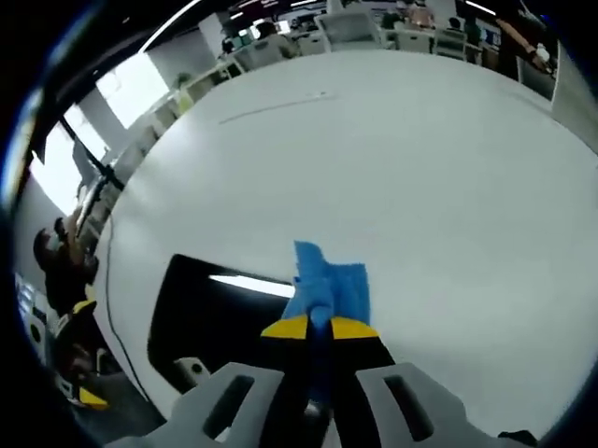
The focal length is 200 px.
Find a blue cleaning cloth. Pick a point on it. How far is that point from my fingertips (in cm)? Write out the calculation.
Where the fingertips would meet: at (325, 308), depth ≈ 12.8 cm
Blue cleaning cloth: at (331, 289), depth ≈ 10.7 cm
Forward = object depth - fingertip depth = 10.7 - 12.8 = -2.1 cm
Right of the fingertips ≈ 0.1 cm
Down from the fingertips ≈ -2.1 cm
Straight-line distance = sqrt(forward^2 + right^2 + down^2) = sqrt((-2.1)^2 + 0.1^2 + (-2.1)^2) = 3.0 cm
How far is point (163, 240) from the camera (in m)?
0.242
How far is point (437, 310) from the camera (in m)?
0.120
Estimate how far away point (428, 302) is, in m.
0.126
